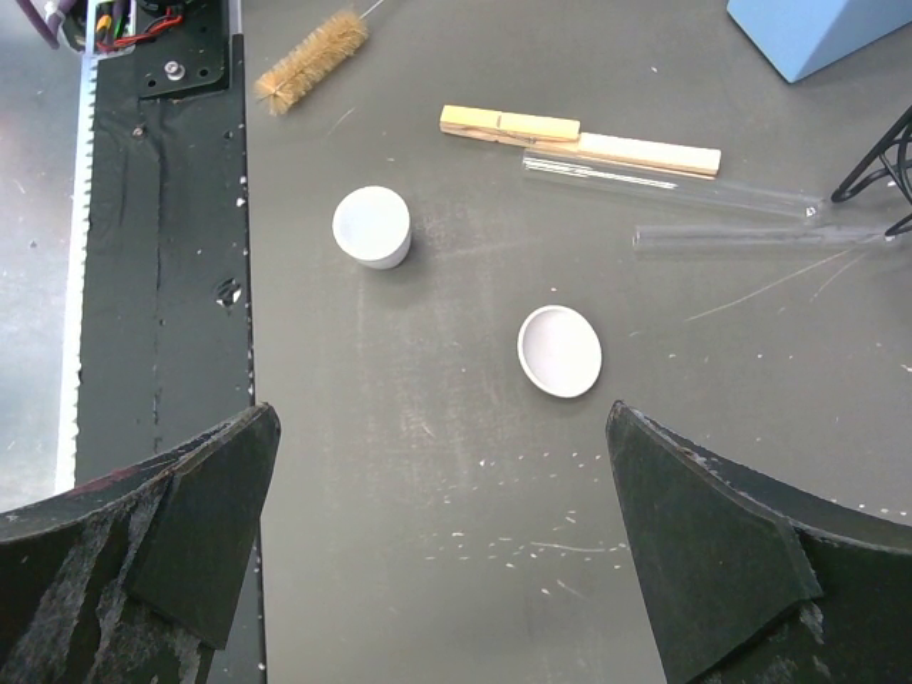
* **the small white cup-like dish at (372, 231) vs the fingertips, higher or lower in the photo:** higher
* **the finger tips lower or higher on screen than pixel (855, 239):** lower
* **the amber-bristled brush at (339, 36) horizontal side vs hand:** left
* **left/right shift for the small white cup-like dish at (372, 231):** left: 0.045 m
